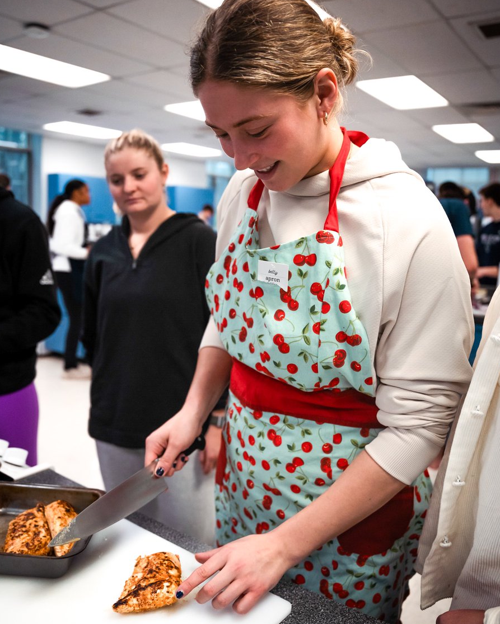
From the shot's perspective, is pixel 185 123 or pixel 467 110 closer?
pixel 467 110

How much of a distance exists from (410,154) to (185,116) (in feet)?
14.5

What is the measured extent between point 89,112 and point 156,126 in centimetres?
105

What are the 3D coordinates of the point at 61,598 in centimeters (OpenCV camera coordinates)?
(-27, 41, 77)

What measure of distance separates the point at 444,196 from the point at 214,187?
28.5 ft

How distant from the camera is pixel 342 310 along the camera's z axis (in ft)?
2.78

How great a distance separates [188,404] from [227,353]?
0.14 metres

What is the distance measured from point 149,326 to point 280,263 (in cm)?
82

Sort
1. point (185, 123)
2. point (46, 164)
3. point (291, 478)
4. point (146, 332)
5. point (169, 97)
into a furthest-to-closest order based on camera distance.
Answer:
point (46, 164), point (185, 123), point (169, 97), point (146, 332), point (291, 478)

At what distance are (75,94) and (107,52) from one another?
63.0 inches

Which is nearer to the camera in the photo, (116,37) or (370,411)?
(370,411)

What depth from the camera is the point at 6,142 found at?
822 centimetres

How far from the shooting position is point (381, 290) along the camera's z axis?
2.71 ft

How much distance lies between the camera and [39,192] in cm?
860

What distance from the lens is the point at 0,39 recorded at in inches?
160

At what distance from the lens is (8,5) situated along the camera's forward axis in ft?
11.3

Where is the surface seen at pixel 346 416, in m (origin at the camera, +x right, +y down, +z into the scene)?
(0.17, 0.18, 0.92)

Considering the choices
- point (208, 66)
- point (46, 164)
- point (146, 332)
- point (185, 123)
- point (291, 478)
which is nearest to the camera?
point (208, 66)

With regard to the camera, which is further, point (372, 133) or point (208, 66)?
point (372, 133)

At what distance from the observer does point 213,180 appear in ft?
39.2

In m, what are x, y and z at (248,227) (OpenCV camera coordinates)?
(0.00, -0.16, 1.02)

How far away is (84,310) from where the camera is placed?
1894 mm

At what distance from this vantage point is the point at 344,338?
2.80ft
